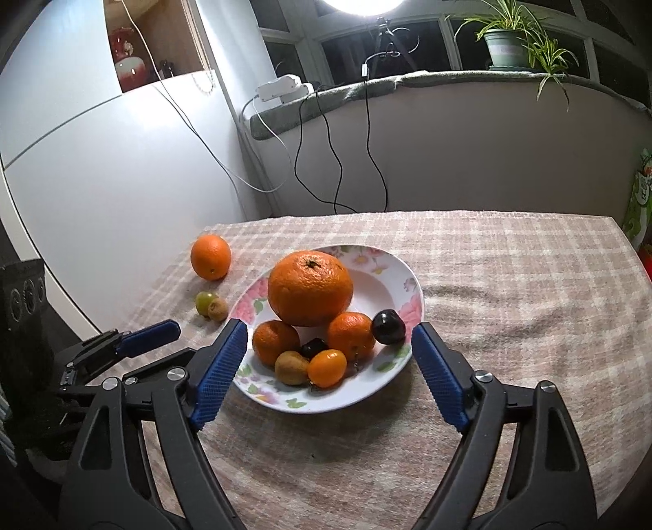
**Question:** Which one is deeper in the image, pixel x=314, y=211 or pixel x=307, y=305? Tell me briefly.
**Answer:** Probably pixel x=314, y=211.

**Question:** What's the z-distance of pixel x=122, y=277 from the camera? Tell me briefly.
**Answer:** It's roughly 373 mm from the lens.

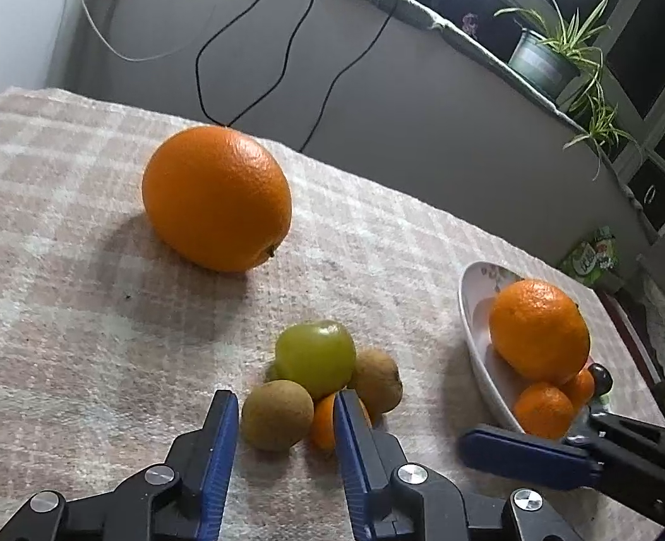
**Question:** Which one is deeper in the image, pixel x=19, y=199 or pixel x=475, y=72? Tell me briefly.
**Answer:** Probably pixel x=475, y=72.

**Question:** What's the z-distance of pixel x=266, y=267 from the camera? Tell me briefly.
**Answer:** It's roughly 203 mm from the lens.

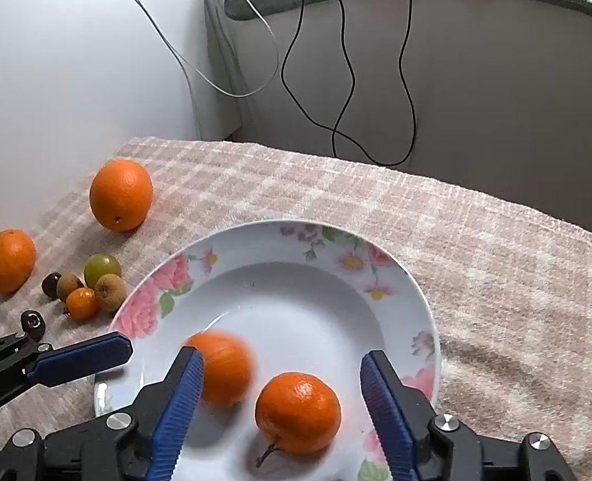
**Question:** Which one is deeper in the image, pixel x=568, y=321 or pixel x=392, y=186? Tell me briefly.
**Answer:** Probably pixel x=392, y=186.

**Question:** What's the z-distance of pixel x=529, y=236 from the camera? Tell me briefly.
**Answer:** It's roughly 214 mm from the lens.

